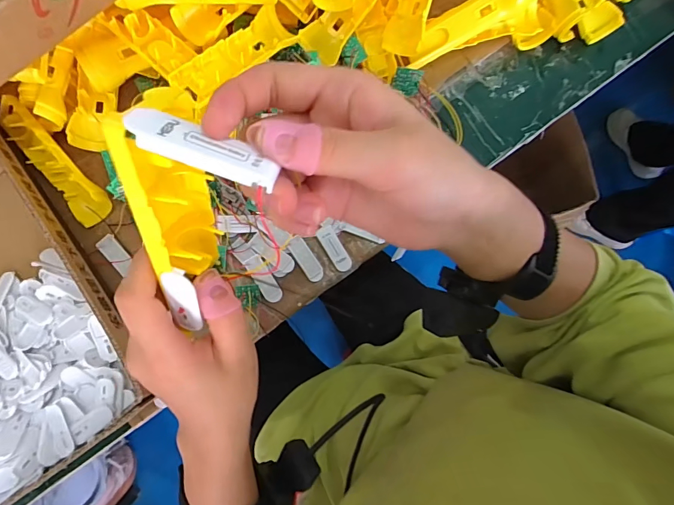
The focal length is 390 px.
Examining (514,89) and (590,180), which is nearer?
(514,89)

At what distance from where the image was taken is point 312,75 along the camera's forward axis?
159 mm

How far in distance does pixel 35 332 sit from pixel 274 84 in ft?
1.31

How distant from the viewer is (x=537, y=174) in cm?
135.1

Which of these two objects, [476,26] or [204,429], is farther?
[476,26]

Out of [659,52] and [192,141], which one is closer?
[192,141]

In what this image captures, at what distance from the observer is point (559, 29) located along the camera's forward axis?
19.81 inches

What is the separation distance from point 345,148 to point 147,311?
129mm

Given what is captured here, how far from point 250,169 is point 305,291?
324 millimetres

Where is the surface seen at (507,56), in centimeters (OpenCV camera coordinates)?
(22.8, -26.3, 52.7)

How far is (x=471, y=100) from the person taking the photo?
52.1 centimetres

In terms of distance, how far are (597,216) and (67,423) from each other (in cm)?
141.4

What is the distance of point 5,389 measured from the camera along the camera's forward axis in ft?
1.26

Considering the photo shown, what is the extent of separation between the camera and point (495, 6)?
0.47 m

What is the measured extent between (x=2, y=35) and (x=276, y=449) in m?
0.55

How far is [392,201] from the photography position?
6.28 inches

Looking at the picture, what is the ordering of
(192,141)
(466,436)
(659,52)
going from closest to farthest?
(192,141) < (466,436) < (659,52)

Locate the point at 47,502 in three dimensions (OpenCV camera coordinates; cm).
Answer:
(-46.5, 40.2, 63.2)

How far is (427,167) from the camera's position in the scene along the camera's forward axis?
15.2cm

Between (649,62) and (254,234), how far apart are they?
63.76 inches

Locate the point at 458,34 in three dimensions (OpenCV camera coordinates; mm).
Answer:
(148, -268, 482)

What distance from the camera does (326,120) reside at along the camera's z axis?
0.549 ft

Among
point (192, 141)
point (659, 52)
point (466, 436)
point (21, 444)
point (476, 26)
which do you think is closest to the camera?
point (192, 141)
